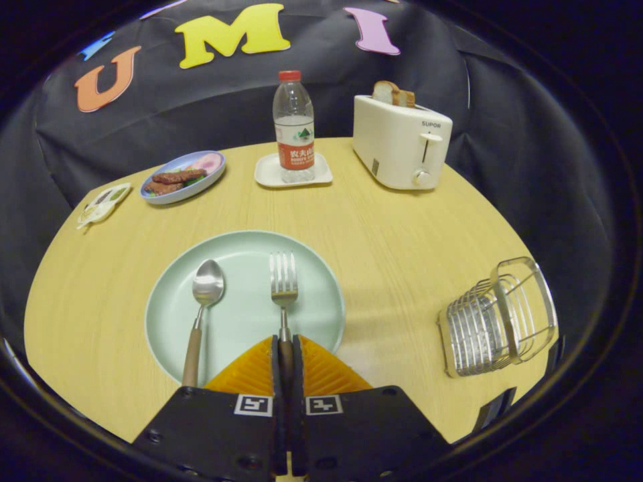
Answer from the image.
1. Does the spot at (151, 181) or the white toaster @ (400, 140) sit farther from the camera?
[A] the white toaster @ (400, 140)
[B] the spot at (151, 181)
B
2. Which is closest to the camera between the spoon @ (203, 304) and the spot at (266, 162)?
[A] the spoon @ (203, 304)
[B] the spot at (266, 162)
A
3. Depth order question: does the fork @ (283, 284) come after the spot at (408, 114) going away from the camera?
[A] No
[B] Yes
A
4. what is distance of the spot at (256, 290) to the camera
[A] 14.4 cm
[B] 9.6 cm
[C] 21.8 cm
C
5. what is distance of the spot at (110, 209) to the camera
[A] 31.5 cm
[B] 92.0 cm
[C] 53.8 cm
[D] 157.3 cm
A
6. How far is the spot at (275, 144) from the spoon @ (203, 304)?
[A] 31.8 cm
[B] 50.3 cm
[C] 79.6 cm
B
